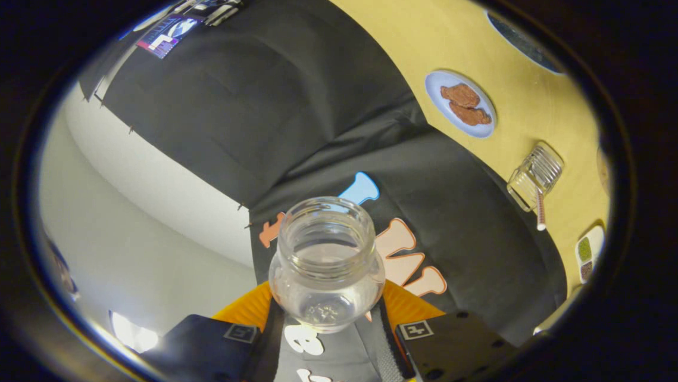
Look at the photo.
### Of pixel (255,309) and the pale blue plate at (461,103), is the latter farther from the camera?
Yes.

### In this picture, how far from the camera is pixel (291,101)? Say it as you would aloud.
Seventy-four centimetres.

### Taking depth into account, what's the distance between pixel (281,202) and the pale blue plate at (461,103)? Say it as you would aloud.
One hundred seventeen centimetres.

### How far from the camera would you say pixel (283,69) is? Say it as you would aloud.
Fifty-eight centimetres.

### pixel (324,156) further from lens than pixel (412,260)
Yes.

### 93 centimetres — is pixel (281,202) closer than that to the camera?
No.

